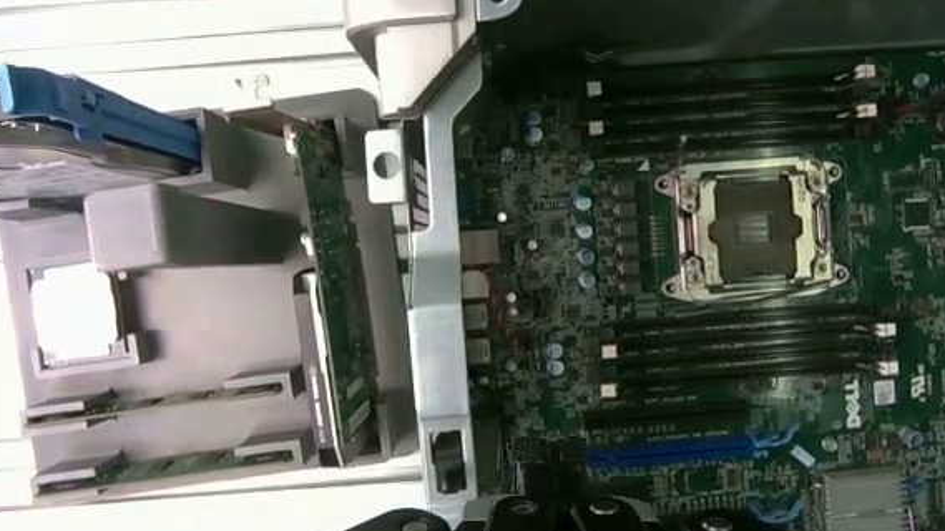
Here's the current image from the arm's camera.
<question>Give me the width of the silver processor chip at <77, 316>, please. Report lengths in meters. Round it. Leave out the unit.</question>
<answer>0.04</answer>
<question>I'm wondering how far the upright expansion card at <341, 302> is from the processor socket at <751, 231>. Report lengths in meters. Round it. Leave out the unit.</question>
<answer>0.22</answer>
